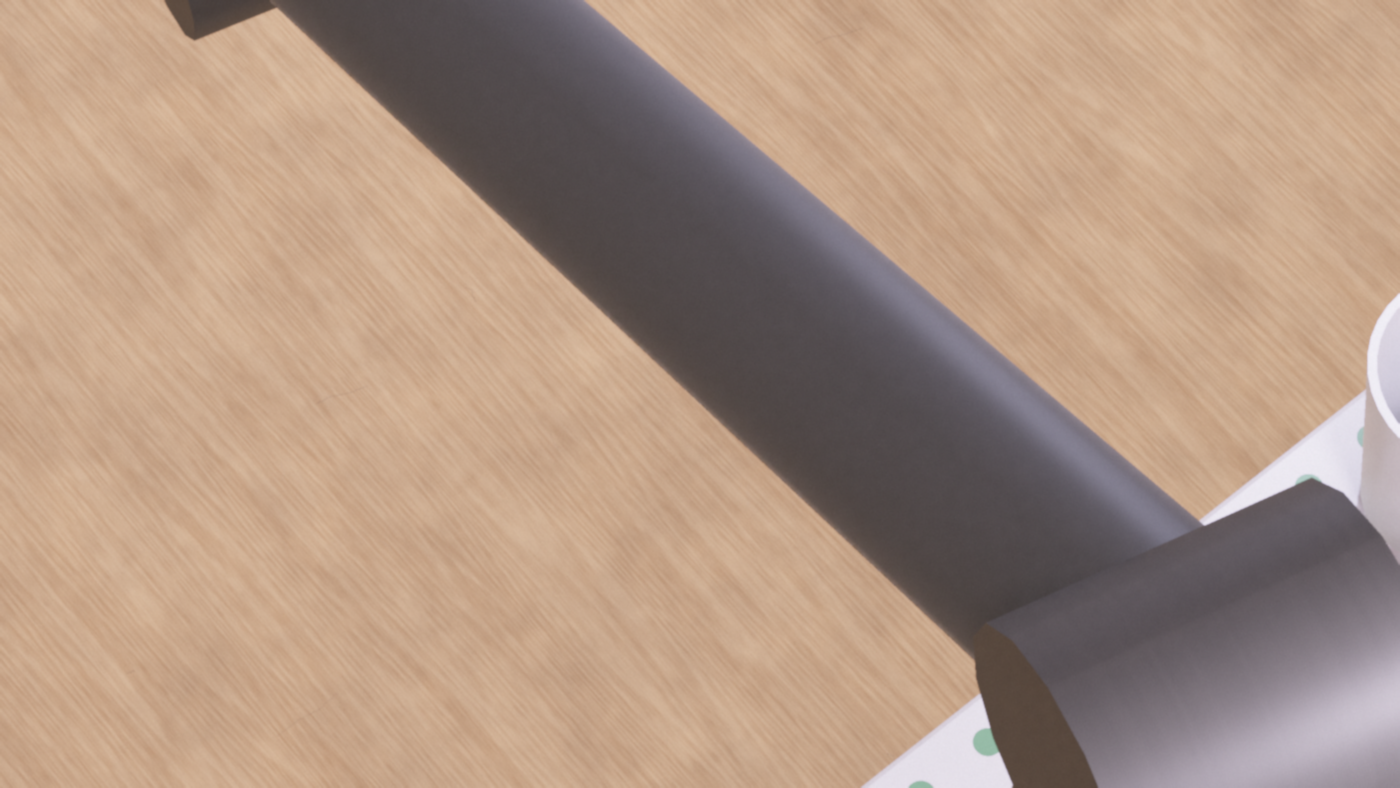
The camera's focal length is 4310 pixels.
The spot at pixel 77,774 is at a depth of 2.40 m.
The direct distance between the spot at pixel 787,372 and the spot at pixel 291,205 works out to 1.59 m.
The photo places the spot at pixel 995,397 at a depth of 0.96 m.
The z-distance from the camera to the spot at pixel 713,269 is 1.02 m.
The photo places the spot at pixel 362,569 at a depth of 2.45 m.
The distance from the camera to the spot at pixel 919,270 is 2.54 m.
